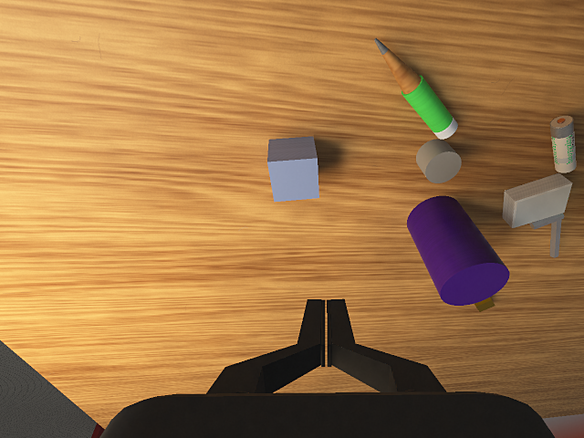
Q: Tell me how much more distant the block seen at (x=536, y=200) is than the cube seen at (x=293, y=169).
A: 3.8 cm.
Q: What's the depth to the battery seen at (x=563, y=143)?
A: 20.8 cm.
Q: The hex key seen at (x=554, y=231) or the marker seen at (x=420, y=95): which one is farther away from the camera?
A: The hex key.
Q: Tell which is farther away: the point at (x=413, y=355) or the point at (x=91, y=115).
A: The point at (x=413, y=355).
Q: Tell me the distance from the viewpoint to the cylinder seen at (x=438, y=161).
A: 20.9 cm.
